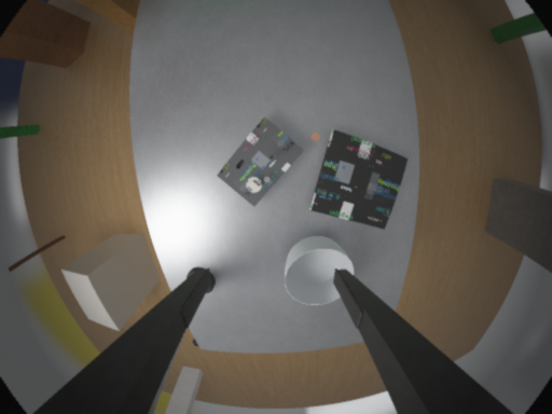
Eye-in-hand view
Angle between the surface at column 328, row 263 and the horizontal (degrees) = 0
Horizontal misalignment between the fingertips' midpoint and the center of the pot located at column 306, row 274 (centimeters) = 24.1
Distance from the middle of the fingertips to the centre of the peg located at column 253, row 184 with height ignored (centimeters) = 5.5
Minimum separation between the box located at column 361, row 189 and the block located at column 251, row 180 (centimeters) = 5.2
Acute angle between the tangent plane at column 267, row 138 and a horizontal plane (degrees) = 0
